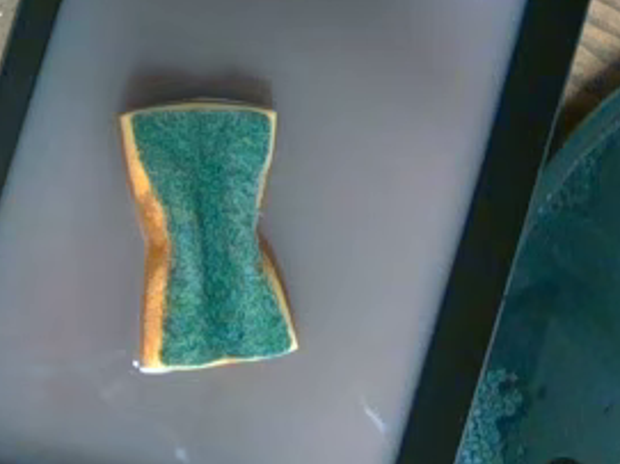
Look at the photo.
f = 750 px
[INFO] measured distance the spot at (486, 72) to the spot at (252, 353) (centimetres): 14.7
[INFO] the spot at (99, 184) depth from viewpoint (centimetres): 26.8
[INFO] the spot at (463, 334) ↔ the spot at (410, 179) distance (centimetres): 6.4
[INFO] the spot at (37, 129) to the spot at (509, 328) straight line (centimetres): 19.8
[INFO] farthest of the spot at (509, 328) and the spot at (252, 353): spot at (509, 328)
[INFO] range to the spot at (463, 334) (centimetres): 29.3
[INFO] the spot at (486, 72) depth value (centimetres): 30.6
